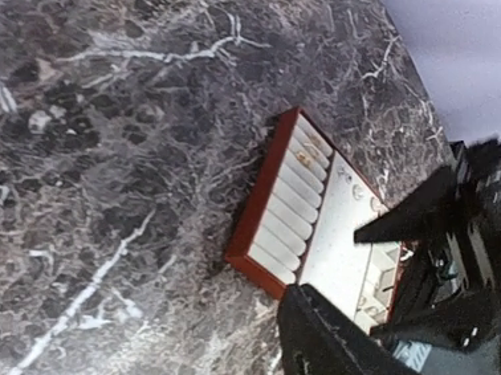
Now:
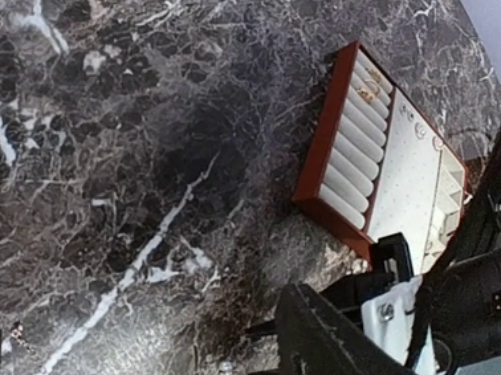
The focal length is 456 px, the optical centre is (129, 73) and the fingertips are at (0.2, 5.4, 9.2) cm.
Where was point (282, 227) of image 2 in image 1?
[213, 282]
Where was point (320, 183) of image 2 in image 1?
[251, 242]
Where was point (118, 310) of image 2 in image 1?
[51, 353]
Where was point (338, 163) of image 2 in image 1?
[271, 224]
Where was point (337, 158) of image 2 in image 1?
[270, 219]
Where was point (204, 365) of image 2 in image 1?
out of view
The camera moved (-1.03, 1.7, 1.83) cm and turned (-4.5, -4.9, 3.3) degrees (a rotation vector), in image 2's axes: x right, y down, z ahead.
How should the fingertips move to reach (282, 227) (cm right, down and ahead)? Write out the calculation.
In image 1: (213, 282)
Lens distortion: too large to triangulate
Depth by eye ≈ 28.8 cm
Right of the camera ≈ 10.5 cm
Down from the camera ≈ 10.5 cm
From the fingertips = (right, down, depth) − fingertips = (10.5, 10.5, 28.8) − (0.2, 5.4, 9.2) = (10.3, 5.1, 19.6) cm
Between the fingers? no
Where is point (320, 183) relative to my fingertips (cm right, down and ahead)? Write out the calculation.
In image 1: (251, 242)
Lens distortion: too large to triangulate
Depth by eye ≈ 28.6 cm
Right of the camera ≈ 13.0 cm
Down from the camera ≈ 7.5 cm
From the fingertips = (right, down, depth) − fingertips = (13.0, 7.5, 28.6) − (0.2, 5.4, 9.2) = (12.8, 2.1, 19.4) cm
Between the fingers? no
